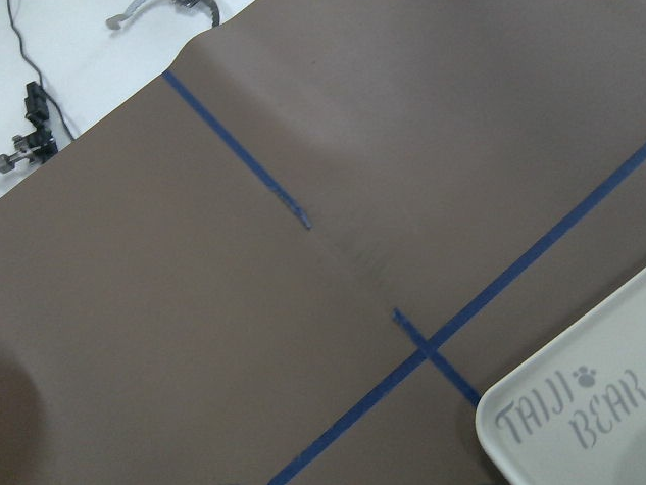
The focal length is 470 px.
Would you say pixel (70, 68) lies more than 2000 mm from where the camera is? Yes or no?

no

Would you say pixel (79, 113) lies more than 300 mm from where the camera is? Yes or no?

yes

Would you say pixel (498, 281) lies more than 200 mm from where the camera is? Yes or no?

yes

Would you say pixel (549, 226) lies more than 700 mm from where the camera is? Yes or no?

no

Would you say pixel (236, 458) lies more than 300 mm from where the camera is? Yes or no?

yes

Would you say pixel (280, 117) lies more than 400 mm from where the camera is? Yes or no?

yes

